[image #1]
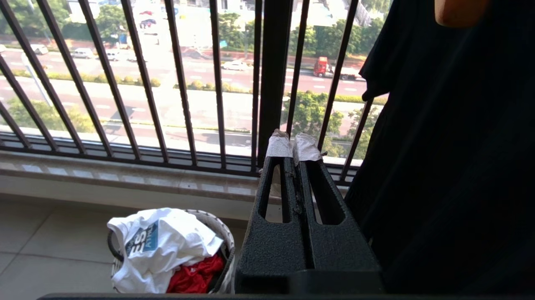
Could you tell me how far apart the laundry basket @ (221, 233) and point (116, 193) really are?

About 59.4 centimetres, straight-line.

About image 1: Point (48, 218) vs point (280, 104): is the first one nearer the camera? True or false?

false

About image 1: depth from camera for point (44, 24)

About 85.2 centimetres from the camera.

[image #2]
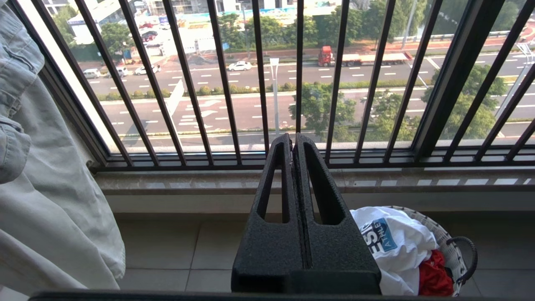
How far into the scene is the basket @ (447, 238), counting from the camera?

Approximately 89.0 centimetres.

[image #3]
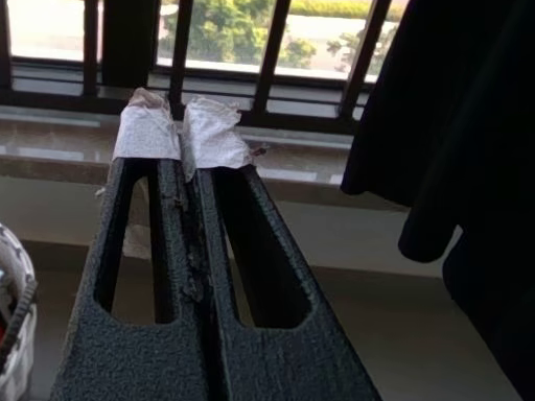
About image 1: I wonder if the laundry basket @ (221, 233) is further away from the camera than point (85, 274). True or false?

false

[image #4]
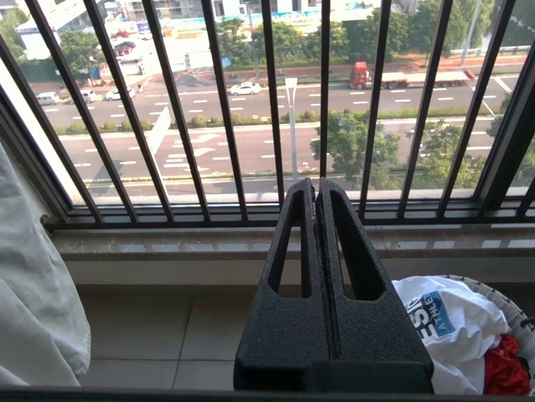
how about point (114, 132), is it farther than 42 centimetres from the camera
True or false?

true

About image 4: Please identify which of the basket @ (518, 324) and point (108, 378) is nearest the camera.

The basket @ (518, 324) sits closer.

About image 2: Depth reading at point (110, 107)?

Its depth is about 106.1 centimetres.

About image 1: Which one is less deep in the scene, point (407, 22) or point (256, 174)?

Point (407, 22) is nearer the lens.

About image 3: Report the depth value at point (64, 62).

It's roughly 101.4 centimetres from the lens.

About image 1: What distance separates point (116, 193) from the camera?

123.3 centimetres or so.

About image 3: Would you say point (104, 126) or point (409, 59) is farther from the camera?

point (104, 126)

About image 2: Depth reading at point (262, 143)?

116.7 centimetres, roughly.

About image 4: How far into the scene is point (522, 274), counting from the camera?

Maybe 119.6 centimetres.

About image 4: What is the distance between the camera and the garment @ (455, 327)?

That's 77.9 centimetres.

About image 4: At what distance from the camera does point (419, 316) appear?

Roughly 82.2 centimetres.

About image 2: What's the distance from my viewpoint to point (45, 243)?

Roughly 48.7 centimetres from the viewpoint.

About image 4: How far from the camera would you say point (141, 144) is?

Around 101.7 centimetres.

